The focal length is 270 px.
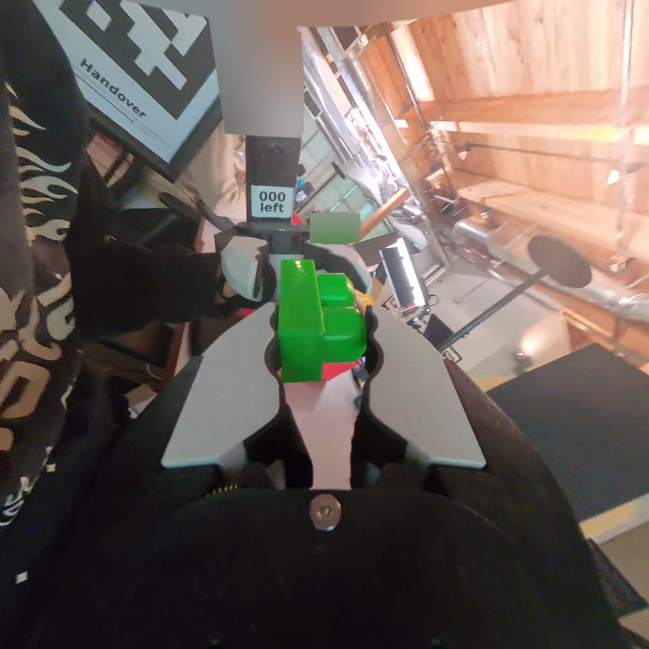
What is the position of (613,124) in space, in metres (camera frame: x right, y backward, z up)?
(2.170, -2.043, 1.500)

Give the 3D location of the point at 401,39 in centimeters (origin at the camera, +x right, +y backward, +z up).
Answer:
(108.2, -383.1, 401.2)

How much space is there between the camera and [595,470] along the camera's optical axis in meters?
0.528

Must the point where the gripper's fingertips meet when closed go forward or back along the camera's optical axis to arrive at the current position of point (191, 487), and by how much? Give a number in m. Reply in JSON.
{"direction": "back", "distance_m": 0.088}

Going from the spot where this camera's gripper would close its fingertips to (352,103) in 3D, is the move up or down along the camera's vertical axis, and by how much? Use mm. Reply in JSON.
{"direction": "up", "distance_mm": 3763}

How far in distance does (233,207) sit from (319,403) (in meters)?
0.755

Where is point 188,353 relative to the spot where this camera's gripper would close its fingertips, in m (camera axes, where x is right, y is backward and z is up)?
(-0.194, -0.243, -0.050)

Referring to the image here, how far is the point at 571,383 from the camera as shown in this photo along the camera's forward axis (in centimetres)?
64.5

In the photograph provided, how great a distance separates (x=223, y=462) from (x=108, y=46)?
571mm

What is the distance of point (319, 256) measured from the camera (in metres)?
0.207

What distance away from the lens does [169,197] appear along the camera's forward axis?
893 mm

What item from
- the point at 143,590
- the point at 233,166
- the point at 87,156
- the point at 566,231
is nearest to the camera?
the point at 143,590

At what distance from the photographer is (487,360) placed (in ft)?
15.919

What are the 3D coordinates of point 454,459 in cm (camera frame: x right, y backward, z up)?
(3.0, -6.3, -3.1)

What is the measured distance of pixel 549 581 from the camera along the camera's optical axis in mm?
45

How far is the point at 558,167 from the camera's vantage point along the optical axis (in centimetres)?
318.2

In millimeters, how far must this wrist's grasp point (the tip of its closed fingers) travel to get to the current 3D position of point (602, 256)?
4594

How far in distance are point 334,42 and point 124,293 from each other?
15.932 feet

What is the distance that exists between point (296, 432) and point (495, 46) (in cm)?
425.7

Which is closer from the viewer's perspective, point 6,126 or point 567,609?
point 567,609

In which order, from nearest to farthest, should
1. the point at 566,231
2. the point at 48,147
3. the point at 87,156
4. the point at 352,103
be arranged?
the point at 48,147, the point at 87,156, the point at 566,231, the point at 352,103

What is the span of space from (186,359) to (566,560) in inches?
15.87

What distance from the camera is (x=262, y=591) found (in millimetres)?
41

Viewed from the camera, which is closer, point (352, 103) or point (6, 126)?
point (6, 126)

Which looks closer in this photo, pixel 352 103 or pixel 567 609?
pixel 567 609

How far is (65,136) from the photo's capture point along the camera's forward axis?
0.227m

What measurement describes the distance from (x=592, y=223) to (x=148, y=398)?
172.43 inches
